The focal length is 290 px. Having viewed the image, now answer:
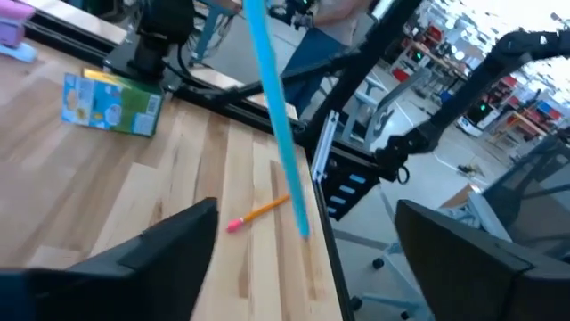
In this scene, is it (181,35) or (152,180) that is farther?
(181,35)

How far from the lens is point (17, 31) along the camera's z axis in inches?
16.38

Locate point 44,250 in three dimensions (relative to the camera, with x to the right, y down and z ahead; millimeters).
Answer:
(-237, 85, 279)

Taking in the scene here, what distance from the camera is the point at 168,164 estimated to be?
0.437 meters

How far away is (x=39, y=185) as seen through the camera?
0.320 meters

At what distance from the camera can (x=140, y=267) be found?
0.058 meters

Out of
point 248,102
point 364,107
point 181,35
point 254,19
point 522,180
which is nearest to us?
point 254,19

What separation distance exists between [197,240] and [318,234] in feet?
1.401

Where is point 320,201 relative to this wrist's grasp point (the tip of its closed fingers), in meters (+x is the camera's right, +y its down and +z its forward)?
(0.054, 0.055, 0.453)

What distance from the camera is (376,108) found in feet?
6.968

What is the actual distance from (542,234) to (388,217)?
115.1 centimetres

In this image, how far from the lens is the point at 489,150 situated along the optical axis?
4.987 metres

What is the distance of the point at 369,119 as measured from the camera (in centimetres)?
209.1

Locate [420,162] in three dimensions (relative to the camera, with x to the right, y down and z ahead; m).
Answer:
(1.647, -0.005, 3.541)

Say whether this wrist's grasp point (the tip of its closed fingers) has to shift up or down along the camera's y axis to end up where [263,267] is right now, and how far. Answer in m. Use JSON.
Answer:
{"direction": "down", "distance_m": 0.122}

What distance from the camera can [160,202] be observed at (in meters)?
0.383

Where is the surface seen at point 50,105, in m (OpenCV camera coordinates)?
(-0.337, -0.082, 0.406)

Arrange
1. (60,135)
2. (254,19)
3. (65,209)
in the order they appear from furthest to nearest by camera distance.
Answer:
(60,135), (65,209), (254,19)

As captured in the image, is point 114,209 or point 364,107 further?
point 364,107

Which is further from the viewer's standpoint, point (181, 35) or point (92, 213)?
point (181, 35)

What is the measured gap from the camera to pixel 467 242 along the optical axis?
7.3cm

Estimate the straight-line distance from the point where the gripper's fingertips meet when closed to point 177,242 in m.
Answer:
0.053

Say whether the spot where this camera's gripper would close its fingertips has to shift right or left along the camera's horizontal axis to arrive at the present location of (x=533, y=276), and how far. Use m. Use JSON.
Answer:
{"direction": "right", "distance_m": 0.039}

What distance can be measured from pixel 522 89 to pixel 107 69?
19.122 ft

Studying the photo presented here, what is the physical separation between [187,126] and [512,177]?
141.2cm

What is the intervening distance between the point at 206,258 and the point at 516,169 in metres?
1.592

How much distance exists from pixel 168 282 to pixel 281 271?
0.354m
